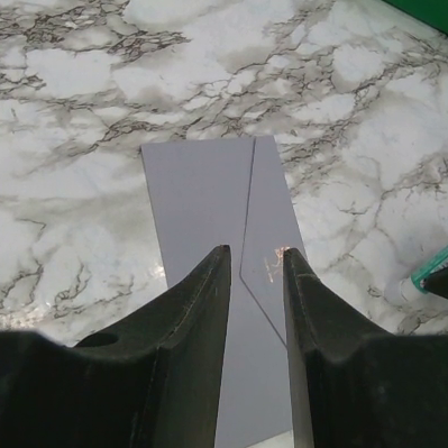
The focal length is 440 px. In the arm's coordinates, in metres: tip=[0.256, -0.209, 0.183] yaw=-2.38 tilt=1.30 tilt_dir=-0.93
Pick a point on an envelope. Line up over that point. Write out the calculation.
Envelope: pixel (218, 191)
Going straight down, the gripper lands at: (163, 322)
Error right in the image ≈ 0.030 m
Error up in the image ≈ 0.098 m
Image right, in the arm's axes = (cos(yaw), sin(yaw)) = (cos(-2.38), sin(-2.38)) = (-0.724, -0.690)
Image up, in the arm's axes = (-sin(yaw), cos(yaw)) = (0.690, -0.724)
Move = error right · image right + error up · image up = 0.030 · (-0.724, -0.690) + 0.098 · (0.690, -0.724) = (0.046, -0.092) m
Target = tip + move = (0.256, -0.209) + (0.046, -0.092) = (0.302, -0.301) m
Length of the move = √(0.046² + (-0.092)²) = 0.103 m
Lined up already (within 0.02 m)? 0.103 ≥ 0.02, so no
